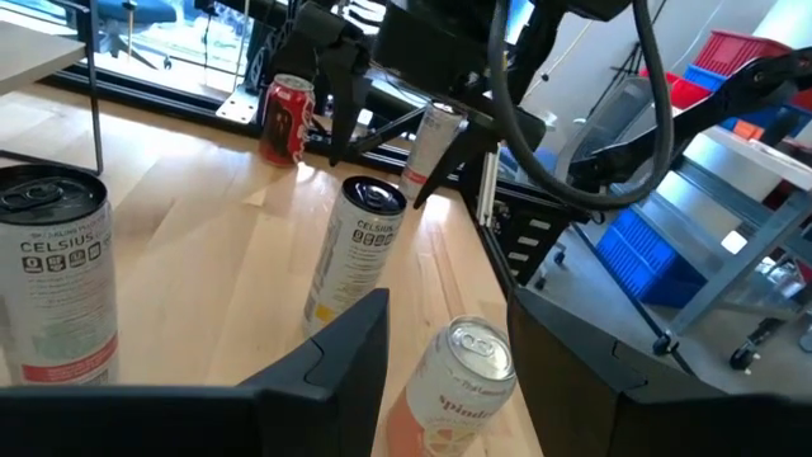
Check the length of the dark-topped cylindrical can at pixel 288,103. 129 mm
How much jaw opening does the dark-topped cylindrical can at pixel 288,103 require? 61 mm
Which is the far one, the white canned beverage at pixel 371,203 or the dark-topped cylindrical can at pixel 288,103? The dark-topped cylindrical can
